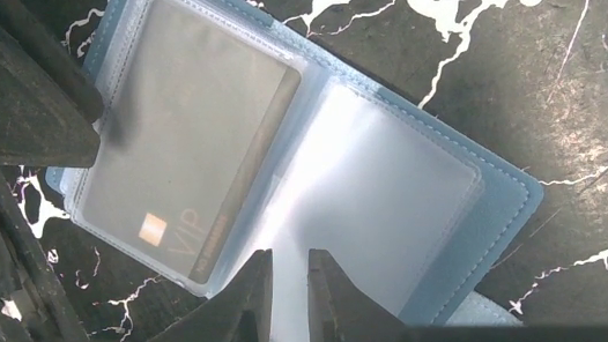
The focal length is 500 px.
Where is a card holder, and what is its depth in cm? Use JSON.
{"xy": [265, 154], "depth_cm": 16.4}
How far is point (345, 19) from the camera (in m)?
0.159
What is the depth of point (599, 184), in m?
0.147
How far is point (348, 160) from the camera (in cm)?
15.8
